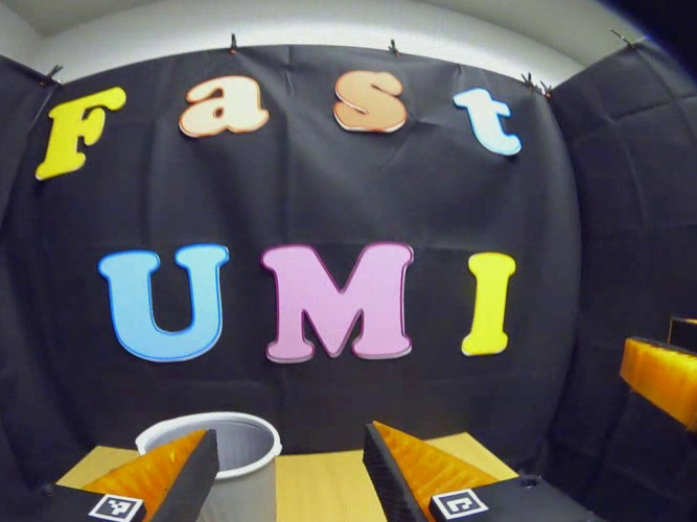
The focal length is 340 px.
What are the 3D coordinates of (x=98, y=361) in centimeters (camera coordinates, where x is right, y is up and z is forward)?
(-42.7, -18.7, 42.5)

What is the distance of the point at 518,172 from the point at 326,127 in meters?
0.36

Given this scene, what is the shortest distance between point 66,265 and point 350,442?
2.038 feet

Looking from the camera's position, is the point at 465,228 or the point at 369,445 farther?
the point at 465,228

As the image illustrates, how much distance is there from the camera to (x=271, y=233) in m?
0.48

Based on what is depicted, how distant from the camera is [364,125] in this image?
0.50m

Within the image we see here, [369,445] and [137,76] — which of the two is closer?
[369,445]

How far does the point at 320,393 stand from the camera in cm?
49.6

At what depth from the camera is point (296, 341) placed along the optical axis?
0.48 meters

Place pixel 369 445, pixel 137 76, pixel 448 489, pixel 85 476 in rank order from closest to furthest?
pixel 448 489, pixel 369 445, pixel 85 476, pixel 137 76

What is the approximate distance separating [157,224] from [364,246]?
0.32m

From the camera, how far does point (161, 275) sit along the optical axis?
445 mm

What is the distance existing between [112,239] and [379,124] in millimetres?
482

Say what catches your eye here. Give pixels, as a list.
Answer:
- ribbed white garbage bin [234, 492]

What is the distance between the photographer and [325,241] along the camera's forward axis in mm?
493

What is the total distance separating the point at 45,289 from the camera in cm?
40.3

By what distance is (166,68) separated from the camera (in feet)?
1.45

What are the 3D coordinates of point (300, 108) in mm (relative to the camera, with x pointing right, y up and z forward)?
(-64, 285, 483)
